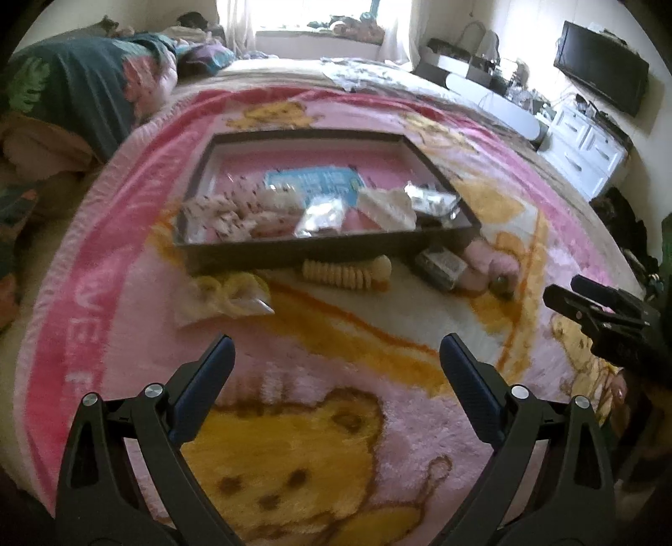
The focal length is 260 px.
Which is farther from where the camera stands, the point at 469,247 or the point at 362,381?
the point at 469,247

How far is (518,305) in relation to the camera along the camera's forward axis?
0.226m

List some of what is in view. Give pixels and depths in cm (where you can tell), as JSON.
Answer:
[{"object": "cream beaded bracelet", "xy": [346, 273]}, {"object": "small dark packet", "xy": [441, 266], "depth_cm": 21.8}, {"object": "blue card", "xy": [313, 180], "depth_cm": 30.5}, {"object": "pink bear-print blanket", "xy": [336, 378], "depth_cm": 16.4}, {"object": "clear packet", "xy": [321, 219]}, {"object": "shallow dark tray", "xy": [318, 248], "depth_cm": 21.0}]

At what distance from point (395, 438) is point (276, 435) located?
0.075 m

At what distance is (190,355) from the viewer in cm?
15.7

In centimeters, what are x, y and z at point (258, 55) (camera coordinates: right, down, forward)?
(-68.6, -190.5, 166.6)

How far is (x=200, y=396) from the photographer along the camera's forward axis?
0.245 feet

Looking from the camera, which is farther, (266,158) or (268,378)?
(266,158)

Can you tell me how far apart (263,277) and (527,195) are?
1.715 ft

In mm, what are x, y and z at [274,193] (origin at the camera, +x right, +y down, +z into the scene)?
(-61, -74, 246)

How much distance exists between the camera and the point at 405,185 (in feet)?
1.084

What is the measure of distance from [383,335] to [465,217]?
0.175m

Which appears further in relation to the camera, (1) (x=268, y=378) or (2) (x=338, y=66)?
(2) (x=338, y=66)

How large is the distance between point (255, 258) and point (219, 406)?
118 mm

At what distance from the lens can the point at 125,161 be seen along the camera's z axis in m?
0.289

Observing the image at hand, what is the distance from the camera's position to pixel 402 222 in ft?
0.786

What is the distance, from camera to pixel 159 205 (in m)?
0.258

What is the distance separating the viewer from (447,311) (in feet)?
0.697
